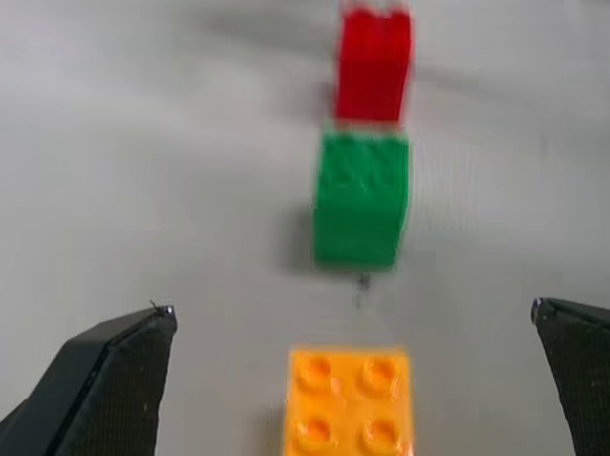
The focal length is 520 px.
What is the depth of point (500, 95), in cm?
23.7
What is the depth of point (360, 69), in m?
0.204
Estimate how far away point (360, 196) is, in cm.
16.2
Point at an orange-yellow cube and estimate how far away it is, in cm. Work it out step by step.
Location: (349, 413)
Edge pixels: (285, 423), (412, 425)
Size in the image = √((412 − 285)² + (425 − 423)²) = 127 px
Real size ≈ 3.0 cm
Distance from the camera = focal length × real size ÷ size in the image = 520 × 3.0 ÷ 127 = 12.3 cm
